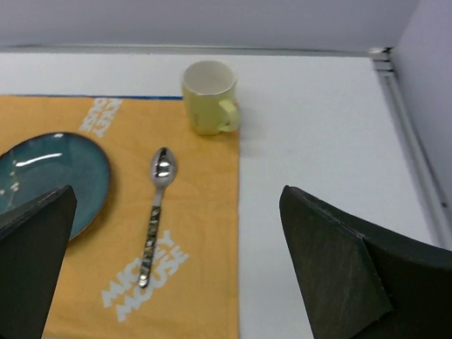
<question>With the teal plate at column 51, row 161 as the reference, is the yellow mug at column 208, row 80 to its left or right in the image? Answer in JSON.</question>
<answer>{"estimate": "right"}</answer>
<question>which way does the spoon at column 163, row 163 need to move to get to the teal plate at column 51, row 161? left or right? Answer in JSON.</question>
<answer>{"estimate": "left"}</answer>
<question>Would the robot find the yellow mug at column 208, row 80 narrow enough for its fingers, which open to 200 millimetres? Answer in JSON.</question>
<answer>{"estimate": true}</answer>
<question>To get to the teal plate at column 51, row 161, does the yellow mug at column 208, row 80 need to travel up or down in the frame? Answer in JSON.</question>
<answer>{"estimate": "down"}</answer>
<question>If the yellow mug at column 208, row 80 is your reference, is the spoon at column 163, row 163 up or down in this image? Answer in JSON.</question>
<answer>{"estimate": "down"}</answer>
